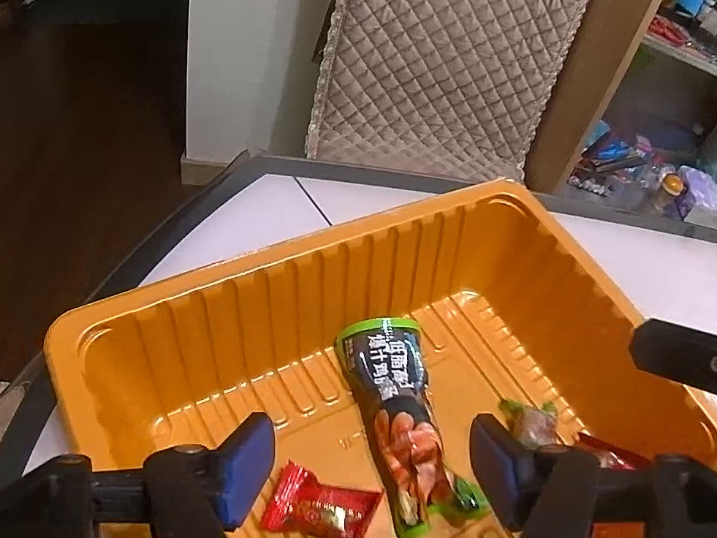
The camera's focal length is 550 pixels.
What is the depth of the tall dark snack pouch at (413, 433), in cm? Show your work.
True size ≈ 10.5 cm
Endpoints: (375, 319), (440, 513)
Size in the image = √((440 - 375)² + (513 - 319)²) = 205 px
Depth = focal length × true size / size in the image = 550 × 10.5 / 205 = 28.2 cm
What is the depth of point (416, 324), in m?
0.29
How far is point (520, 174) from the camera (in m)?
1.05
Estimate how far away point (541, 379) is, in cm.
31.5
